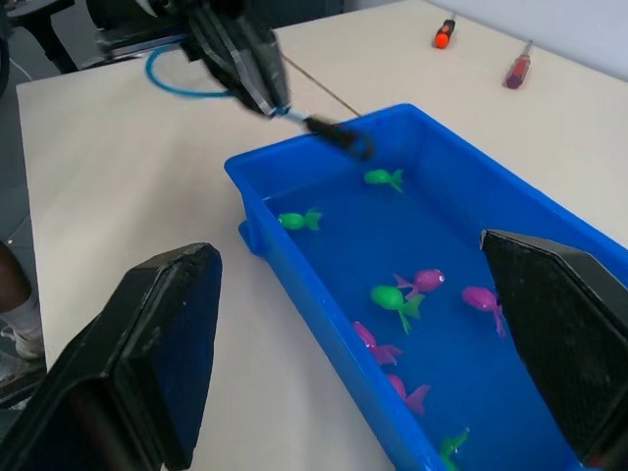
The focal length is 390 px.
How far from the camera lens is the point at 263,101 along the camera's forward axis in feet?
0.493

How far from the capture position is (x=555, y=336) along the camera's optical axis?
7.0 cm

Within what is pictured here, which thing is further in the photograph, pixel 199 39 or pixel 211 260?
pixel 199 39

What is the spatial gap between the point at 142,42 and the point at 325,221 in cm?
20.1

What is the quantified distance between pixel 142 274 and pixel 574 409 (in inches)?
3.17

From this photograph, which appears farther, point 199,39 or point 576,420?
point 199,39

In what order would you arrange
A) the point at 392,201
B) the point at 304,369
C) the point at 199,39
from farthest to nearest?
the point at 392,201 > the point at 304,369 > the point at 199,39

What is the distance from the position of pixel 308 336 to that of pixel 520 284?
0.688 ft

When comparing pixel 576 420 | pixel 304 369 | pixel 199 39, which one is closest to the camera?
pixel 576 420

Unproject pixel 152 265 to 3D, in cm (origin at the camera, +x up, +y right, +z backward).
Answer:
(-0.7, -3.2, -7.7)

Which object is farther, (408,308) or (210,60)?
(408,308)

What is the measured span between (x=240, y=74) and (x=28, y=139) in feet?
1.470

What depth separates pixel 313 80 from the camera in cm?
57.9

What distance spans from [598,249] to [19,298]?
42.06 inches

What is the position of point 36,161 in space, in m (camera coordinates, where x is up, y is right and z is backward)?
(0.080, -0.313, -0.434)

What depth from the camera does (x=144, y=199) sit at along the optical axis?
38.9cm

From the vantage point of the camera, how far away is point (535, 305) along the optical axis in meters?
0.077

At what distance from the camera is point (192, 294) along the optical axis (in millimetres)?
73

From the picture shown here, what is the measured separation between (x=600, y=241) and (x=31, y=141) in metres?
0.575

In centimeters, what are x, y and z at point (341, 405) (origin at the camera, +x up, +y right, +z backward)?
(-11.0, 1.7, -24.6)

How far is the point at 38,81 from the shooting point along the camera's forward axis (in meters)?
0.571

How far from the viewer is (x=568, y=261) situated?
0.231 feet

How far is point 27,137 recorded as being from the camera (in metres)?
0.466
